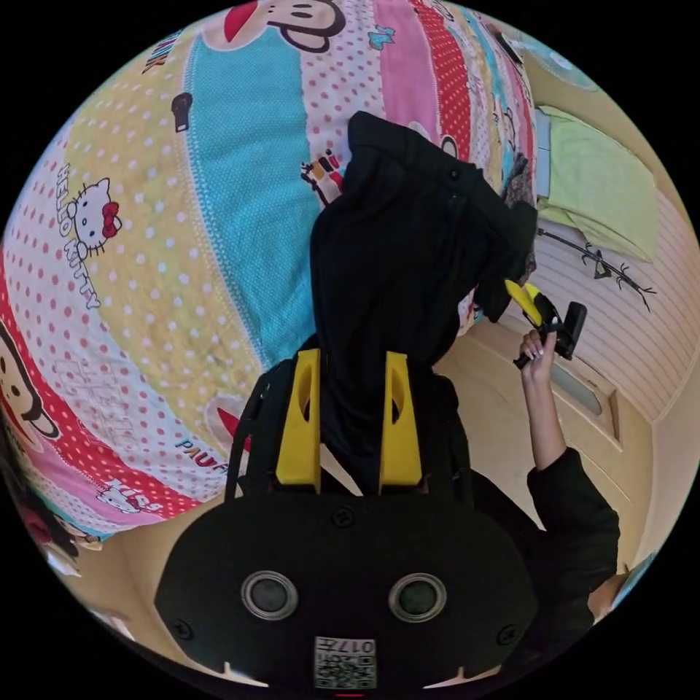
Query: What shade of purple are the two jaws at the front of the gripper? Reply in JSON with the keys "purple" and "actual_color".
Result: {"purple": false, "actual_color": "yellow"}
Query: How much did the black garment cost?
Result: I can't tell its price from the photo.
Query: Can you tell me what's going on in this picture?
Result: A fisheye view shows a gripper in front of a black garment lying on a colorful cartoon-print bed cover, while a person's hand holds another device with a yellow tip on the right.
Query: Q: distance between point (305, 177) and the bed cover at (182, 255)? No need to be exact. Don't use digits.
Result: Twelve centimetres
